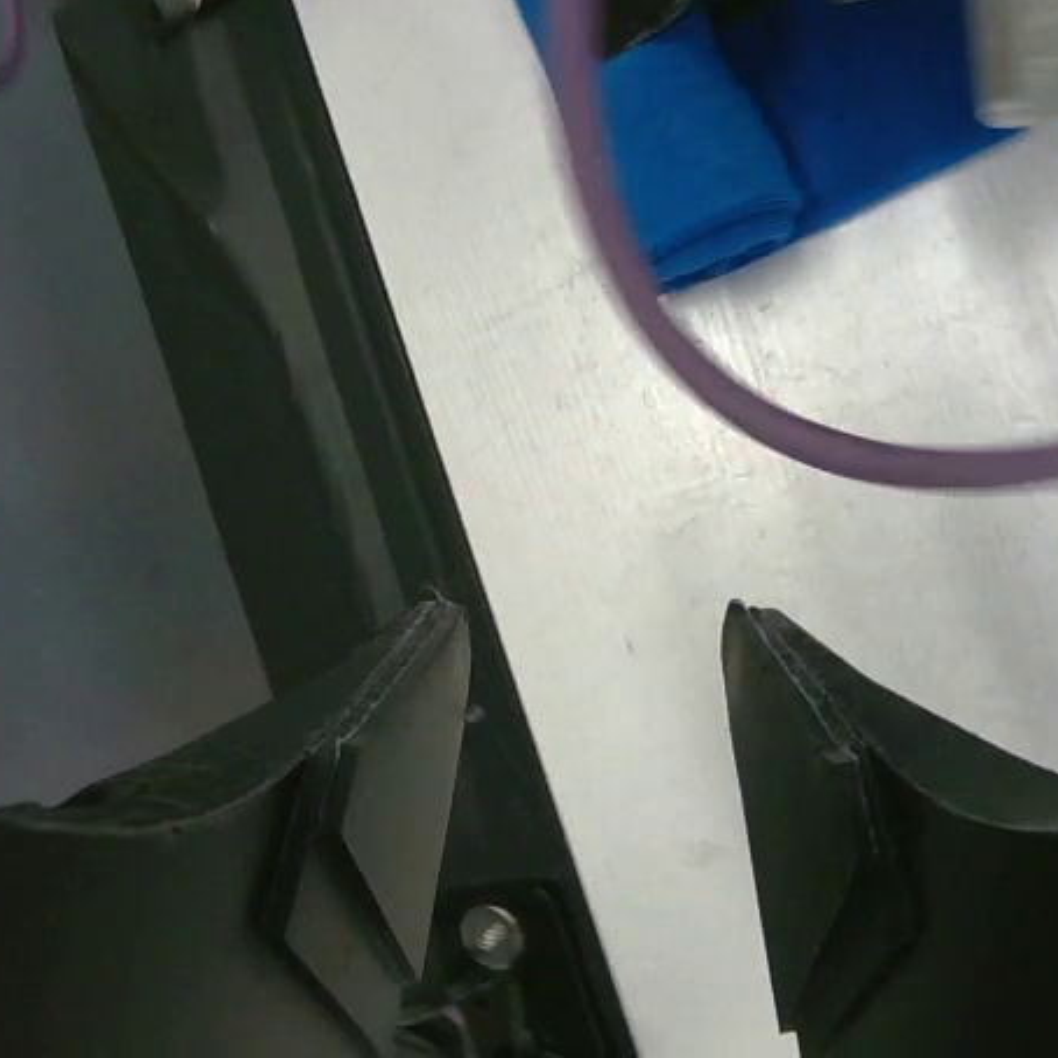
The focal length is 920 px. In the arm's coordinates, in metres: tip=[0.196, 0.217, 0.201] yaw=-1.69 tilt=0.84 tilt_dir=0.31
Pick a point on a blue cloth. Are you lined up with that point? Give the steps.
Blue cloth: at (765, 127)
Going straight down, the gripper lands at: (819, 488)
Error right in the image ~ -0.017 m
Error up in the image ~ 0.121 m
Image right, in the arm's axes = (cos(yaw), sin(yaw)) = (cos(-1.69), sin(-1.69)) = (-0.119, -0.993)
Image up, in the arm's axes = (-sin(yaw), cos(yaw)) = (0.993, -0.119)
Move = error right * image right + error up * image up = -0.017 * (-0.119, -0.993) + 0.121 * (0.993, -0.119) = (0.122, 0.002) m
Goal = tip + move = (0.196, 0.217) + (0.122, 0.002) = (0.318, 0.219) m
Length of the move = sqrt(0.122**2 + 0.002**2) = 0.122 m
Lined up (within 0.02 m)? 0.122 >= 0.02, so no
